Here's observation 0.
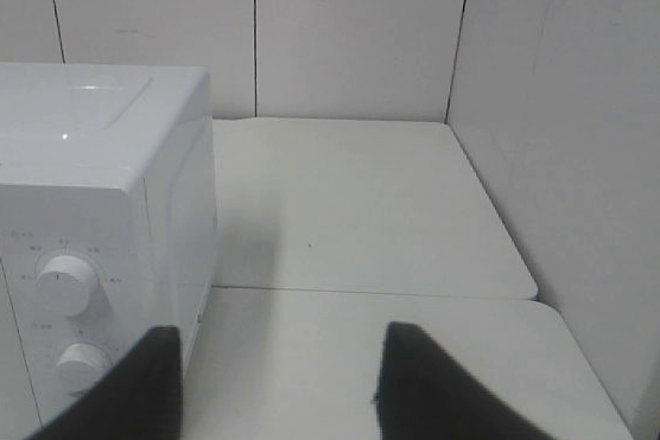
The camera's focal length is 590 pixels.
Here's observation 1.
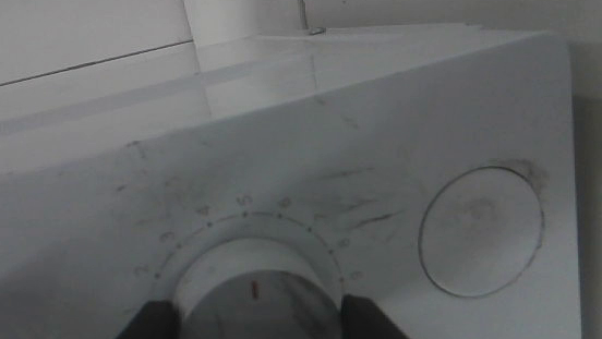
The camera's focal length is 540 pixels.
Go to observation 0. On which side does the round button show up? left
